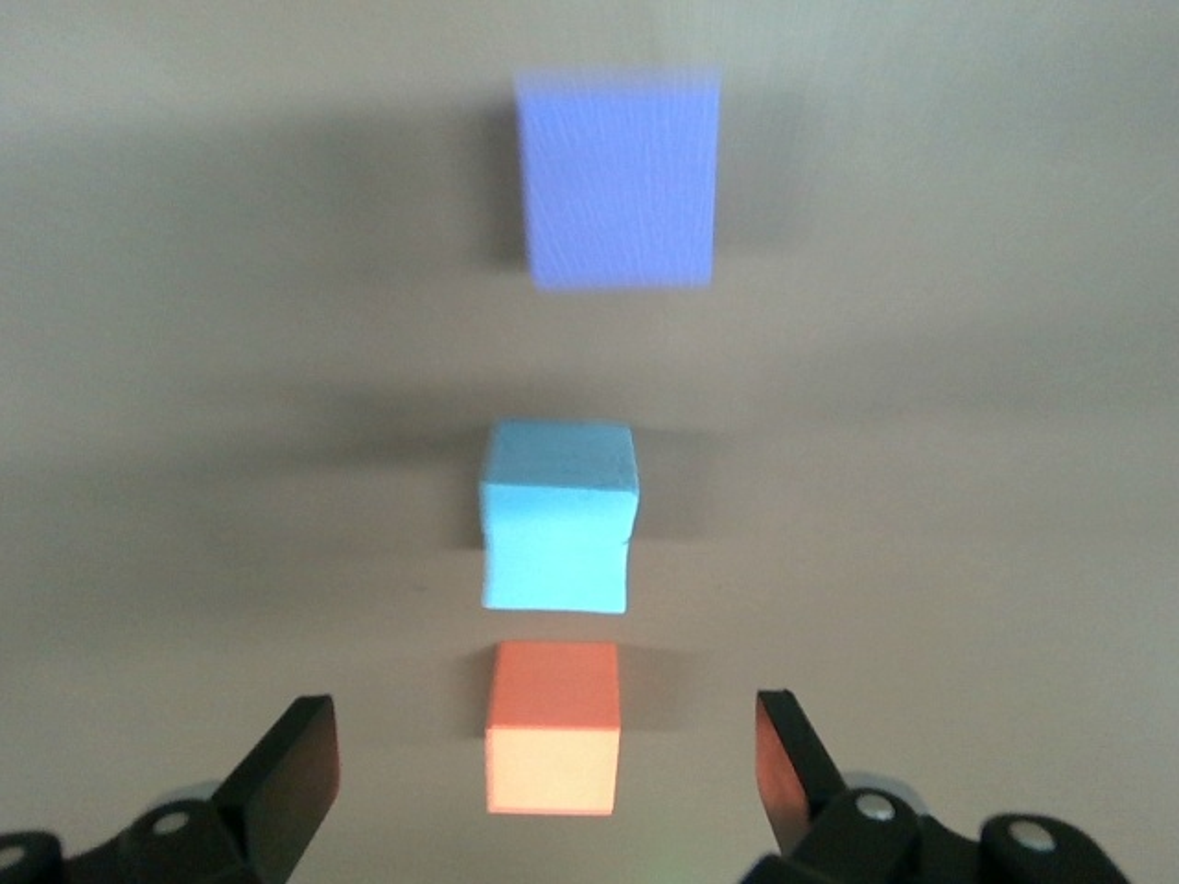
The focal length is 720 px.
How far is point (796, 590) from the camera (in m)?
0.378
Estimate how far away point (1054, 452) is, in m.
0.341
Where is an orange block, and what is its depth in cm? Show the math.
Pixel: (555, 719)
Endpoints: (551, 812), (555, 643)
Size in the image = sqrt((555 - 551)**2 + (812 - 643)**2) = 169 px
True size ~ 8.5 cm
Depth = focal length * true size / size in the image = 720 * 8.5 / 169 = 36.2 cm
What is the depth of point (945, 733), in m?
0.428
